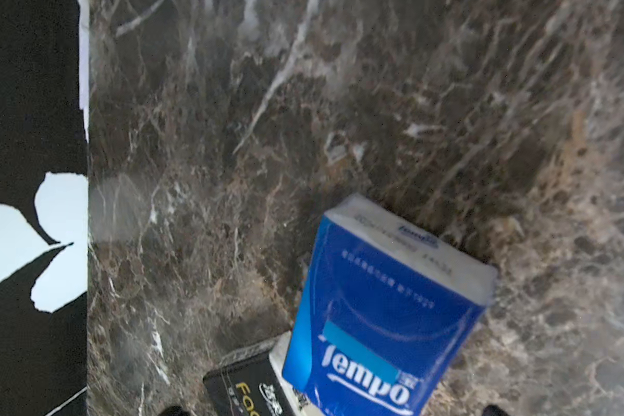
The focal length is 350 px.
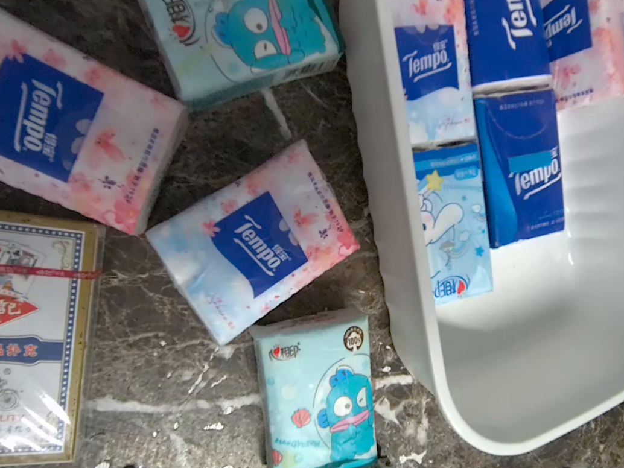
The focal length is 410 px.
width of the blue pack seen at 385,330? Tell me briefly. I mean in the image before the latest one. 5.0 cm, roughly.
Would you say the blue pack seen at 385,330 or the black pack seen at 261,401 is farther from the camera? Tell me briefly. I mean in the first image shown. The black pack, it's more distant.
